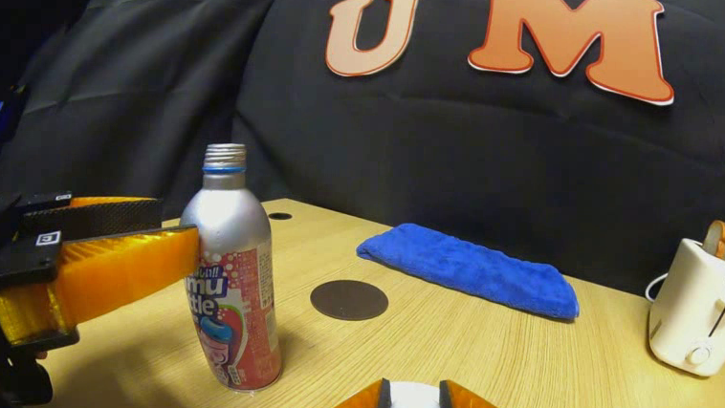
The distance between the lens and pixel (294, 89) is 79 cm.
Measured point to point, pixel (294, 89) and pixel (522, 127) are 61 cm apart.
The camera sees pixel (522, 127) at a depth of 44 cm.
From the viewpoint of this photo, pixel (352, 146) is 68 cm away.
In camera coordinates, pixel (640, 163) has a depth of 32 cm.
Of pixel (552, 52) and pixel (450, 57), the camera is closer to pixel (552, 52).
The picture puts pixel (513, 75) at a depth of 43 cm.
